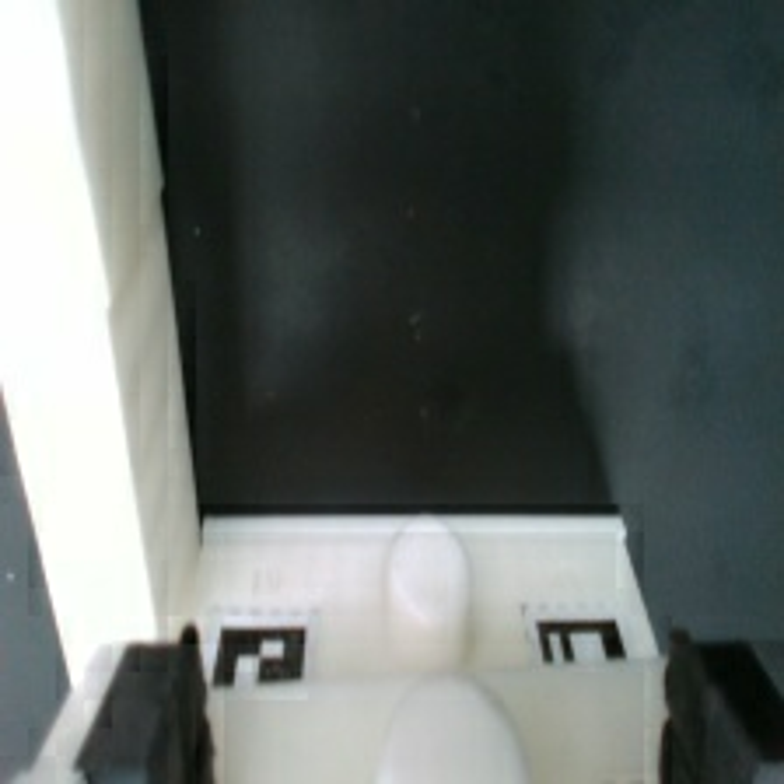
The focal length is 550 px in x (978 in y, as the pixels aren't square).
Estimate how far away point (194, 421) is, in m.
0.137
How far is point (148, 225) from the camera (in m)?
0.111
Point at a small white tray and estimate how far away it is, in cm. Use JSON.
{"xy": [386, 666], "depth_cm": 11.1}
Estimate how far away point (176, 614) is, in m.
0.126
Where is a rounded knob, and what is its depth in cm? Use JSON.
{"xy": [428, 579], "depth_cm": 11.0}
